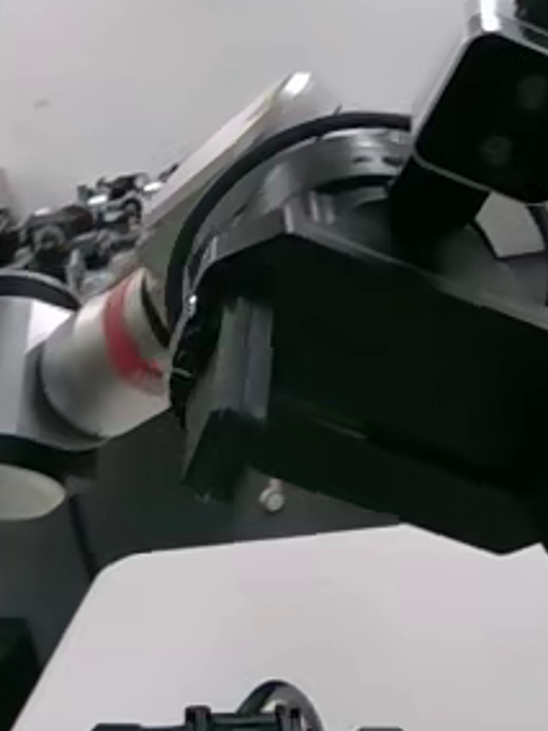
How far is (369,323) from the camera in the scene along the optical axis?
0.253 m

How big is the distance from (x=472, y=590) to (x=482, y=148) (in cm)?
83.9

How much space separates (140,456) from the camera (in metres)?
3.506

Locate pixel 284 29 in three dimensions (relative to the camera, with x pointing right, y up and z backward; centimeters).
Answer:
(4.9, 161.1, -472.4)

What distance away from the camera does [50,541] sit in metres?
2.947

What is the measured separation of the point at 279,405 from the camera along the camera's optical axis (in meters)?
0.258

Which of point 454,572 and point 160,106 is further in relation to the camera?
point 160,106

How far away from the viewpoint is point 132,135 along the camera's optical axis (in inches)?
194.17

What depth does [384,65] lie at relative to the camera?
471.9cm

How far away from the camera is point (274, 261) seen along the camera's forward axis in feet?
0.806

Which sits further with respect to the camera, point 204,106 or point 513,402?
point 204,106

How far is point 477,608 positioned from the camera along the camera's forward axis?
1.001m

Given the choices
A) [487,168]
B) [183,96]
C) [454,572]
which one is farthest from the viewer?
[183,96]

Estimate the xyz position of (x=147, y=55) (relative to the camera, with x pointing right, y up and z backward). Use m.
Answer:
(-0.616, 1.516, -4.817)

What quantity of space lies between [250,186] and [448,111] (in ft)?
0.399

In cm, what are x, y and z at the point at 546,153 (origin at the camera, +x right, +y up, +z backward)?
(6.9, 5.4, -25.2)

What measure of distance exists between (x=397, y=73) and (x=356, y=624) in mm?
4087

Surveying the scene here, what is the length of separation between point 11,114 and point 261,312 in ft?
16.617

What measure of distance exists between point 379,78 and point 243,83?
65.8cm

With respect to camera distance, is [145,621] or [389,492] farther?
[145,621]

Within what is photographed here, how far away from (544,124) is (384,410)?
8.2 cm

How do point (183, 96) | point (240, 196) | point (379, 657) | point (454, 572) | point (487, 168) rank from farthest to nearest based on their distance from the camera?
point (183, 96)
point (454, 572)
point (379, 657)
point (240, 196)
point (487, 168)

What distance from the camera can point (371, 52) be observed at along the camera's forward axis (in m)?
4.710
